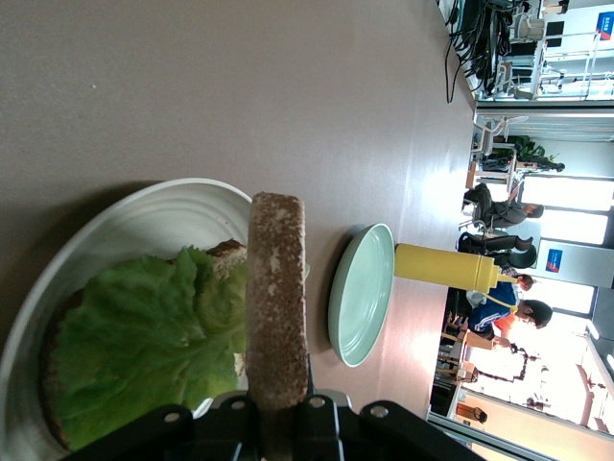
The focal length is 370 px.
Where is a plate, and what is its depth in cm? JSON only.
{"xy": [361, 290], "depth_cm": 54.8}
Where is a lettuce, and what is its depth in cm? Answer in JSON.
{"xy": [154, 335], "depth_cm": 19.9}
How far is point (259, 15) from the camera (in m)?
0.28
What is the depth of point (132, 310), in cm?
19.0
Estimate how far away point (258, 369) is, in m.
0.12
